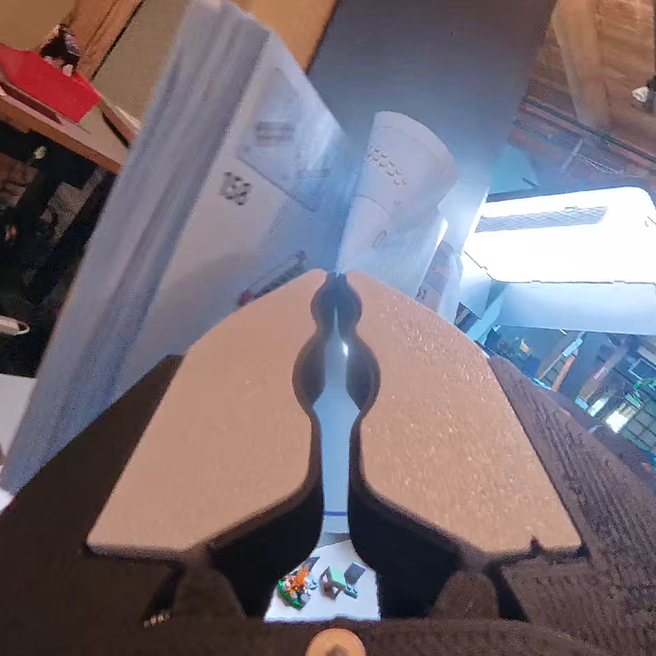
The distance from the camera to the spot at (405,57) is 20.0 cm.
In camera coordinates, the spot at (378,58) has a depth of 18.5 cm.
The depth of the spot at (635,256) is 64.4 cm.
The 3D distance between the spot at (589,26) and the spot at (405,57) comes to 498.0 cm.
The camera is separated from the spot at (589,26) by 404.9 cm.
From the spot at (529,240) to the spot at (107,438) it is 70.6 cm.
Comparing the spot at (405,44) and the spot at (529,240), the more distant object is the spot at (529,240).
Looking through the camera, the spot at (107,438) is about 8.0 cm away.
